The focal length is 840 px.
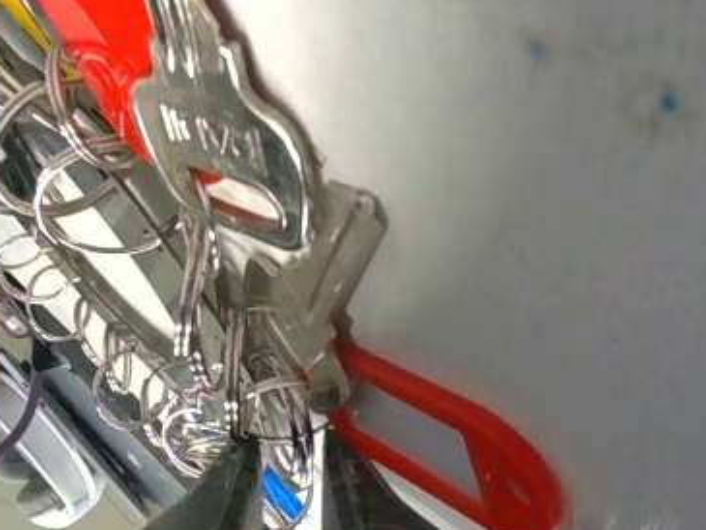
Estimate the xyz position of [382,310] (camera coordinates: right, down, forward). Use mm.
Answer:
(3, 6, 105)

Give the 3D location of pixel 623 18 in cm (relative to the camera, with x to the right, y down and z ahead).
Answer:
(1.6, -1.5, 5.3)

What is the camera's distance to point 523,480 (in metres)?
0.103

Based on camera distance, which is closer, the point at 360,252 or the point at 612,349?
the point at 612,349

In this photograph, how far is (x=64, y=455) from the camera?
0.824 m

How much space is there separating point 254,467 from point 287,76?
0.060m

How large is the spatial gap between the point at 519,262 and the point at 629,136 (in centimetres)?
2.1

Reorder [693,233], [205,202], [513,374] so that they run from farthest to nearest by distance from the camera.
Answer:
[205,202] > [513,374] > [693,233]

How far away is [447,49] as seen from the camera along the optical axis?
0.217ft

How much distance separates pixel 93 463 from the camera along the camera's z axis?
2.732 ft

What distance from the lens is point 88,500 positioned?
0.845 meters

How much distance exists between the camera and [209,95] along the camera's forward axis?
96mm

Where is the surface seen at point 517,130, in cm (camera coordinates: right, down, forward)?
(1.2, -1.0, 6.6)

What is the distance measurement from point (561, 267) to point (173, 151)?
5.7 centimetres

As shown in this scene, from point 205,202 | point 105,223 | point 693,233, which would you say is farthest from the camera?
point 105,223

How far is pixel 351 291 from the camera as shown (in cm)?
10.7

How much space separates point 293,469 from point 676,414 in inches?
3.97

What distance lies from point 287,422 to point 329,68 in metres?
0.078

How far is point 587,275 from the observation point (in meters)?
0.071

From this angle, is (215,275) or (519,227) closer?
(519,227)

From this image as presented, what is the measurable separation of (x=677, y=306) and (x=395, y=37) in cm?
3.1

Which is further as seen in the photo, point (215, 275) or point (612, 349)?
point (215, 275)

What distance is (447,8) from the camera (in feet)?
0.208
